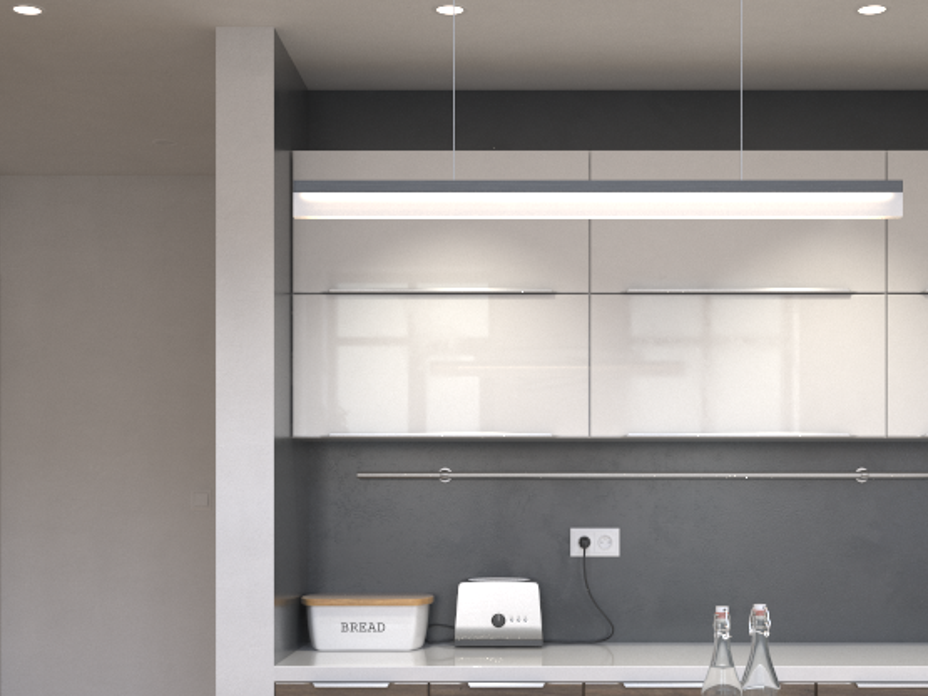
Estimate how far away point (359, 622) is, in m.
4.218
